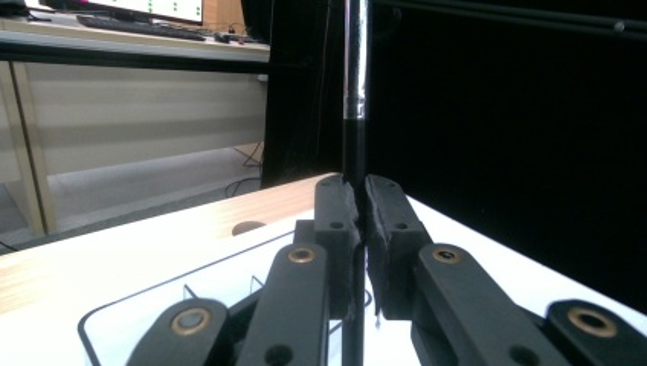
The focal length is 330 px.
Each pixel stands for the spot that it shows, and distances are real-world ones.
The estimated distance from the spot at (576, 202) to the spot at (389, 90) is 0.707 m.
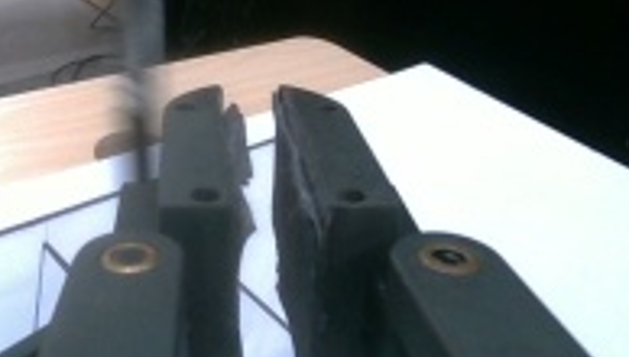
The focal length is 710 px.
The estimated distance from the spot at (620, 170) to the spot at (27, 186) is 0.351 m.
